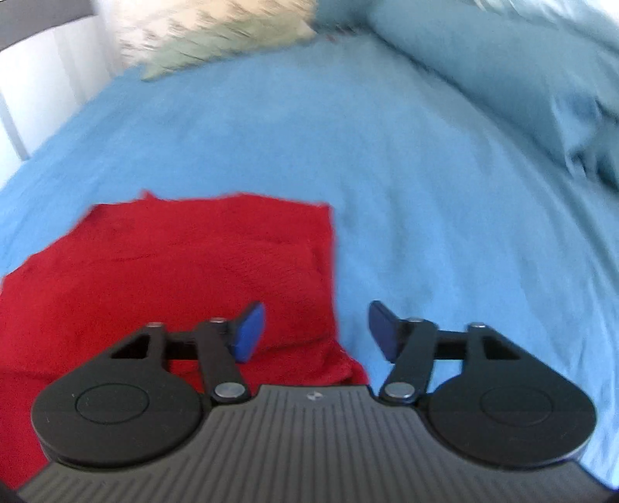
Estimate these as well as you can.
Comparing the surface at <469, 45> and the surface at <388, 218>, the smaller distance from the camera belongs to the surface at <388, 218>.
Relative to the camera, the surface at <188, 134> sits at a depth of 46 cm.
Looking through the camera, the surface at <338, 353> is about 16 cm away.
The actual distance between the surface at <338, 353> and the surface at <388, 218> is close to 15 cm.
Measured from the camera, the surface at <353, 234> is 25 cm away.
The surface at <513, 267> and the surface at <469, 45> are 43 cm apart.
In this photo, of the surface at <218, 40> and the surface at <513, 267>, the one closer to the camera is the surface at <513, 267>.
